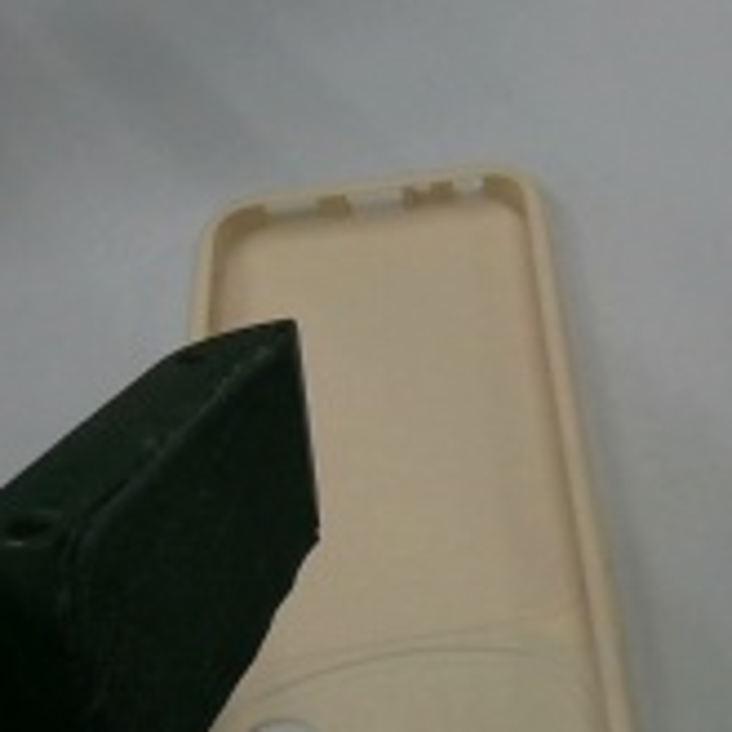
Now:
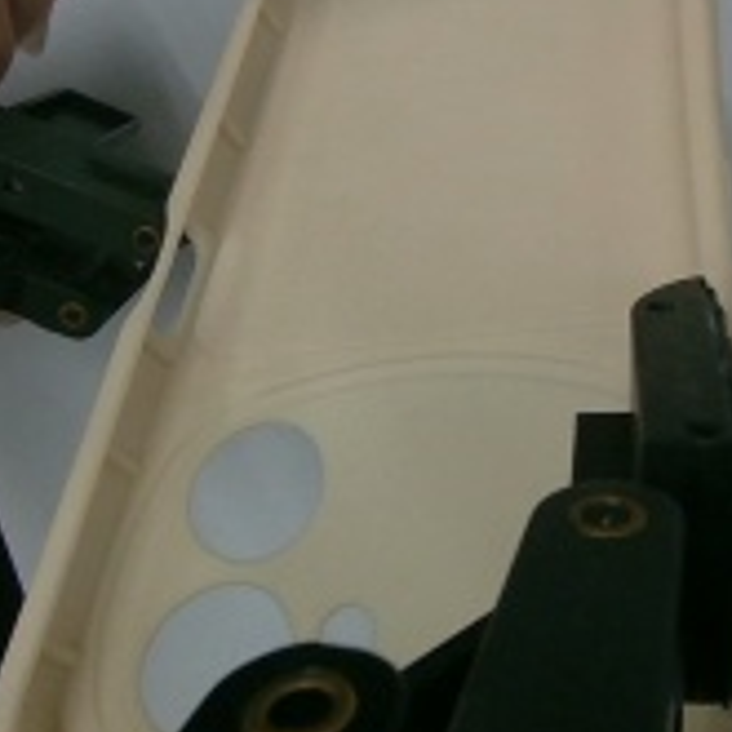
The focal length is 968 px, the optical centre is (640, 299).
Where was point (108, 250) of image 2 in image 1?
moved
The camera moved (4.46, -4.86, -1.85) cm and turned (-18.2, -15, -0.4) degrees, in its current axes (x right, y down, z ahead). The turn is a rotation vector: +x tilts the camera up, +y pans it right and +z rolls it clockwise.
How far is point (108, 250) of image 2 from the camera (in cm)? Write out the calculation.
Same point in image 1: it moved, so can't triangulate
Depth ≈ 17.9 cm
